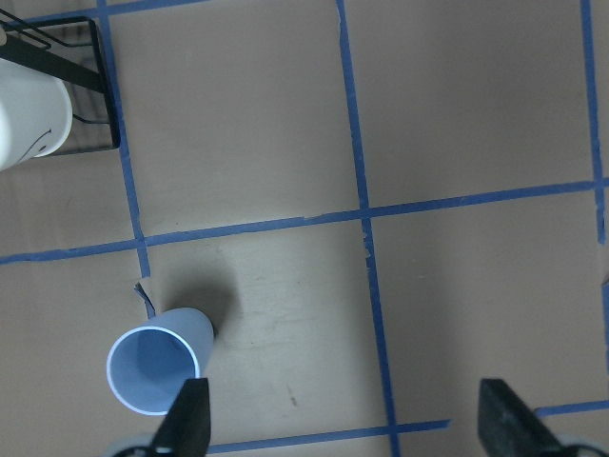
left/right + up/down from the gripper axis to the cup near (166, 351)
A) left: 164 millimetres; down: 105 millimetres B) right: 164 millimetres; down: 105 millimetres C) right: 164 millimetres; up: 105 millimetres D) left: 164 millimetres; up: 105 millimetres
A)

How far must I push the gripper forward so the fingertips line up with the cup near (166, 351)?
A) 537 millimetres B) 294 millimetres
B)

